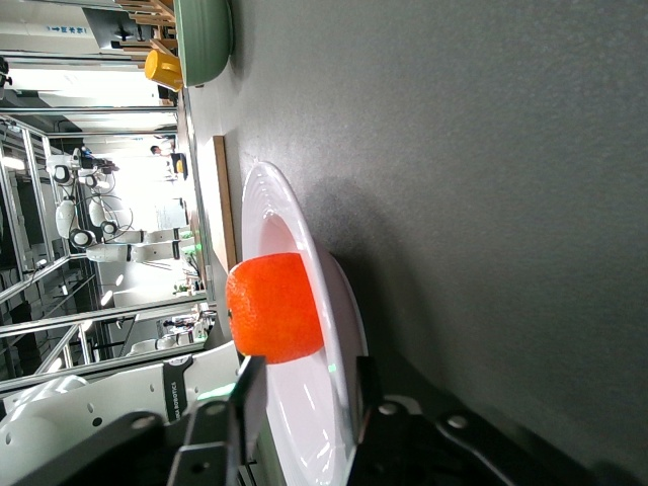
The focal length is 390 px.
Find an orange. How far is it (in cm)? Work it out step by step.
Position in the image: (270, 304)
Opposite edges: (259, 257), (283, 361)
Apparent span = sqrt((283 - 259)^2 + (361 - 257)^2) = 107 px
True span ≈ 6.2 cm
Distance = focal length * true span / apparent span = 390 * 6.2 / 107 = 22.6 cm
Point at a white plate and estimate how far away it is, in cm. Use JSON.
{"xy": [311, 409], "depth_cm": 26.0}
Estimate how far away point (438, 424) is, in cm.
10.9
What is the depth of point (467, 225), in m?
0.12
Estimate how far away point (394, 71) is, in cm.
14.7
